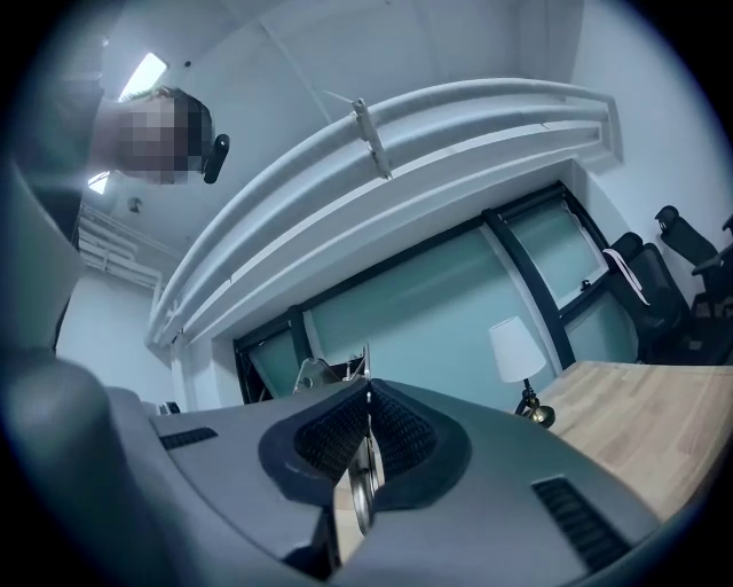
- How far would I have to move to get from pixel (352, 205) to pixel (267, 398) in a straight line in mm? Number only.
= 1986
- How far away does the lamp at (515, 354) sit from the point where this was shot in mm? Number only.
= 414
